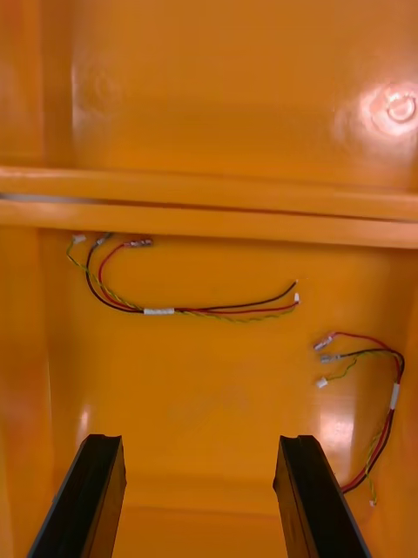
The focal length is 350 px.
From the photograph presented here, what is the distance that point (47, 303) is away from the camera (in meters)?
0.28

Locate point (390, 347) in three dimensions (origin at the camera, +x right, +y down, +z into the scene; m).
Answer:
(0.158, 0.057, 0.284)

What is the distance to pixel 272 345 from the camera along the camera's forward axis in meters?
0.28

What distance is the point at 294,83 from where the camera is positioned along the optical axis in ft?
0.78

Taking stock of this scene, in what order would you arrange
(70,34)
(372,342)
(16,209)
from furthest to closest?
(372,342) → (70,34) → (16,209)

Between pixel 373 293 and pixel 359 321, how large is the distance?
2.5 cm

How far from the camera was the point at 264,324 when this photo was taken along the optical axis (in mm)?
280

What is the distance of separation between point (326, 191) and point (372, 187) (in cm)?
8.2

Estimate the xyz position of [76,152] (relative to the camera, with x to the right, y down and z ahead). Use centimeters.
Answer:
(-9.1, -9.2, 24.9)

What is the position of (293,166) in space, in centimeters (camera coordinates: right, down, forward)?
(6.7, -8.2, 25.0)

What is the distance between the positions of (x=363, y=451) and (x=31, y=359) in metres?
0.30

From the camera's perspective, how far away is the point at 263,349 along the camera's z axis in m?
0.28

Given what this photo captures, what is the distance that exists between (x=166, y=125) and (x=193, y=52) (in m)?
0.05

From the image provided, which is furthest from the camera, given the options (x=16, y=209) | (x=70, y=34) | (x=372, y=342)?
(x=372, y=342)

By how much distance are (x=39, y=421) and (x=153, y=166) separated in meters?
0.23

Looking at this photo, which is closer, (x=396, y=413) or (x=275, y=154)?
(x=275, y=154)

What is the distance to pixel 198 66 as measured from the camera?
0.769 ft

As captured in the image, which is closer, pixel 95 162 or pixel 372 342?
pixel 95 162

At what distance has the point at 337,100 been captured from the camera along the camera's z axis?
0.784 feet

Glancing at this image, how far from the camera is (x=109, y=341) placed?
28.5 centimetres

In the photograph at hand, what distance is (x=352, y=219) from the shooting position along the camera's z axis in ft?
0.65

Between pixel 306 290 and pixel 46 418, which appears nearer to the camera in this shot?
pixel 306 290

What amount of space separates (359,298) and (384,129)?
0.13m
